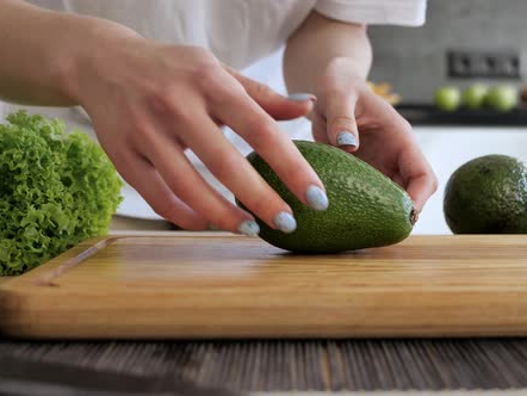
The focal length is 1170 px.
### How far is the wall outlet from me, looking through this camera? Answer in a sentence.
The camera is separated from the wall outlet by 3.48m.

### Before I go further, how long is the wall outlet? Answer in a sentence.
The actual length of the wall outlet is close to 0.22m.

